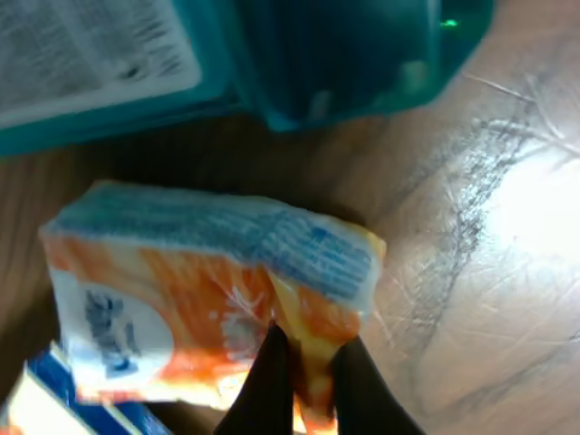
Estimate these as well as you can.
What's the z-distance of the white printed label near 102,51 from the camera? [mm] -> Looks like 54 millimeters.
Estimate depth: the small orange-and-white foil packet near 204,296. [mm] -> That's 87 millimeters.
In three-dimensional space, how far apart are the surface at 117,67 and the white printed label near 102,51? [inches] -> Just about 0.1 inches.
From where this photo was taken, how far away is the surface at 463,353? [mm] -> Close to 108 millimeters.
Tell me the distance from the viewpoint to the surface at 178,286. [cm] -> Around 8.6 centimeters.
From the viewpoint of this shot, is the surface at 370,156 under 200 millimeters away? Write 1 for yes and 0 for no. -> 1
